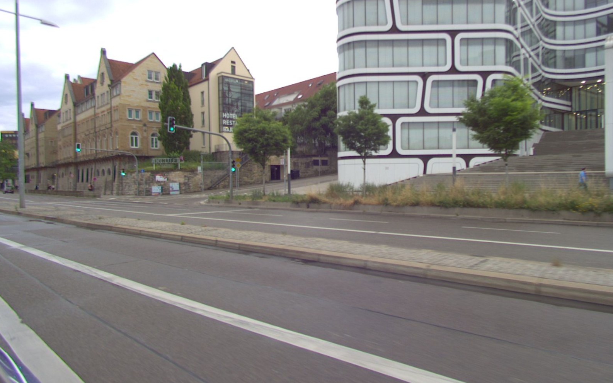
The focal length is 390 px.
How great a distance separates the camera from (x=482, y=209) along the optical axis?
660 inches

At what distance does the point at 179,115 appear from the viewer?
170ft

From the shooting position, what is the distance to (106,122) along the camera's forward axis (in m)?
59.5

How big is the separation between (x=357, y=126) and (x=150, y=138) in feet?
148

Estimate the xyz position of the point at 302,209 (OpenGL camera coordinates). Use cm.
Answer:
(-20, -106, -2341)

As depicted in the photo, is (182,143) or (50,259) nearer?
(50,259)

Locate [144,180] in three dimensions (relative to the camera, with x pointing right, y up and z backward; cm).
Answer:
(-2002, 134, -4875)

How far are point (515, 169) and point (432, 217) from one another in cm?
1698

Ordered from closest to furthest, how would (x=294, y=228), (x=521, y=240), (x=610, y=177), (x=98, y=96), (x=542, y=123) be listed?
(x=521, y=240), (x=294, y=228), (x=542, y=123), (x=610, y=177), (x=98, y=96)

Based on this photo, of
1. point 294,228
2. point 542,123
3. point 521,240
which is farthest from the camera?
point 542,123

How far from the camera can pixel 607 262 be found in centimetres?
684

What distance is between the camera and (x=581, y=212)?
1411 centimetres

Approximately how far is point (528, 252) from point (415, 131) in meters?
26.6

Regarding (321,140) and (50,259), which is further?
(321,140)

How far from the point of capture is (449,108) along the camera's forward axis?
32862mm

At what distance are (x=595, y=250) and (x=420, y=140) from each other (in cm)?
2604

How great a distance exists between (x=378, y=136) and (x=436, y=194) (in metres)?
5.05

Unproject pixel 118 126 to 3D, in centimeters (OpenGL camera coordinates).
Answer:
(-2643, 893, -5558)

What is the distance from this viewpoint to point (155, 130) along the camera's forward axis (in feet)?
192

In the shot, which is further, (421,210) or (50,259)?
(421,210)

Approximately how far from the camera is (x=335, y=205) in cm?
2222

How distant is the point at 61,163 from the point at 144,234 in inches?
3319

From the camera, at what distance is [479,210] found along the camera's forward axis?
16846 mm
